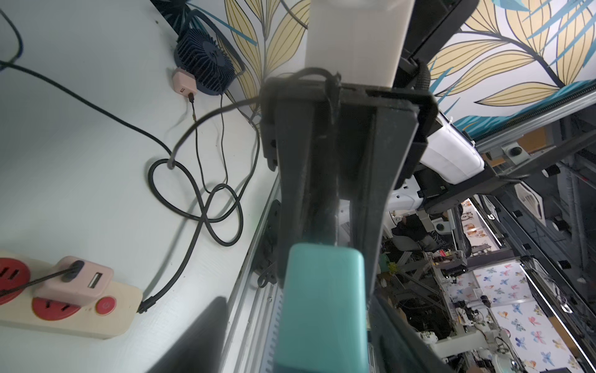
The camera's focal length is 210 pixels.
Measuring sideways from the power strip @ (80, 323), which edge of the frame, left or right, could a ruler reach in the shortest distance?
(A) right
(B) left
(B)
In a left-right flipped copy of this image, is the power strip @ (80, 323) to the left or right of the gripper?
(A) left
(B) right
(B)
